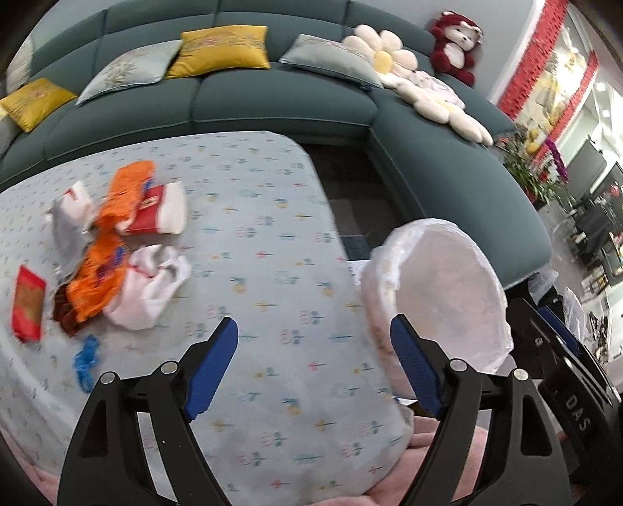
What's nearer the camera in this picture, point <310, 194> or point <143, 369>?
point <143, 369>
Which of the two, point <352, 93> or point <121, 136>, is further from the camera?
point <352, 93>
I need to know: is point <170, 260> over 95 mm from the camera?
yes
